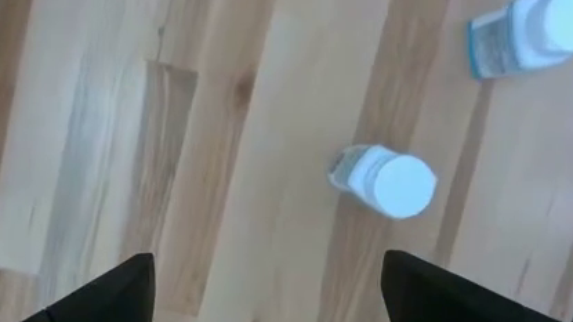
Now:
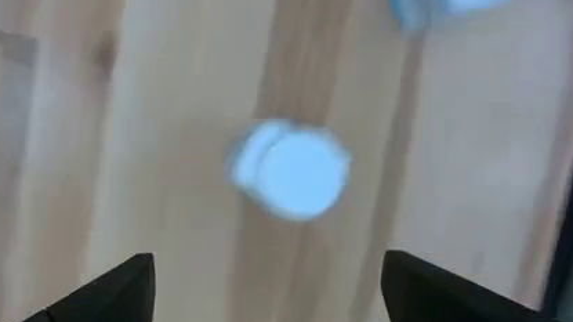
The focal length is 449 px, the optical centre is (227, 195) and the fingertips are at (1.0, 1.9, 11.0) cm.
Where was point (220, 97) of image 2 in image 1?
[329, 121]
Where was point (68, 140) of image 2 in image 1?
[212, 150]
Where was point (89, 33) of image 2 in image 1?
[234, 71]
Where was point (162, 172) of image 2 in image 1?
[280, 177]
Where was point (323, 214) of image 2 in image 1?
[405, 221]
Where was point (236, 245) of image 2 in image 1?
[332, 239]
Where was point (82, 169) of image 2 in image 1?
[220, 173]
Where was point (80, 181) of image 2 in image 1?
[218, 183]
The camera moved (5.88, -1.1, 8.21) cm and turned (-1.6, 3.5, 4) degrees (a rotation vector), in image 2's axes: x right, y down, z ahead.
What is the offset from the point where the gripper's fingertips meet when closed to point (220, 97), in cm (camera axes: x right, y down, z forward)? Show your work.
Same point in image 1: (329, 121)
Lens distortion: small
Without the rotation = (329, 121) rotated by (1.6, -3.5, -4) degrees = (295, 103)
Disparity in x = 295 - 220 = 75 px
Pixels from centre = 295 - 227 = 68 px
Depth = (focal length * move right - pixels from centre * move ahead) / disparity = (449 * 5.88 - 68 * 8.21) / 75 = (2640.12 - 558.28) / 75 = 2081.84 / 75 = 27.8 cm
Right of the camera = (x - centre x) * depth / focal length = (220 - 227) * 27.8 / 449 = -0.4 cm
Down from the camera = (y - centre y) * depth / focal length = (97 - 195) * 27.8 / 449 = -6.1 cm
Offset = (right, down, depth) - fingertips = (-0.4, -6.1, 27.8) - (1.0, 1.9, 11.0) = (-1.4, -8.0, 16.8) cm
Is that point where the fingertips would close? no
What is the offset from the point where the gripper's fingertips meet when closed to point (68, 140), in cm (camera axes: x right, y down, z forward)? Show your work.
Same point in image 1: (212, 150)
Lens distortion: small
Without the rotation = (212, 150) rotated by (1.6, -3.5, -4) degrees = (181, 139)
Disparity in x = 181 - 68 = 113 px
Pixels from centre = 181 - 227 = -46 px
Depth = (focal length * move right - pixels from centre * move ahead) / disparity = (449 * 5.88 - (-46) * 8.21) / 113 = (2640.12 - (-377.66)) / 113 = 3017.78 / 113 = 26.7 cm
Right of the camera = (x - centre x) * depth / focal length = (68 - 227) * 26.7 / 449 = -9.5 cm
Down from the camera = (y - centre y) * depth / focal length = (140 - 195) * 26.7 / 449 = -3.3 cm
Offset = (right, down, depth) - fingertips = (-9.5, -3.3, 26.7) - (1.0, 1.9, 11.0) = (-10.5, -5.2, 15.7) cm
Is that point where the fingertips would close? no
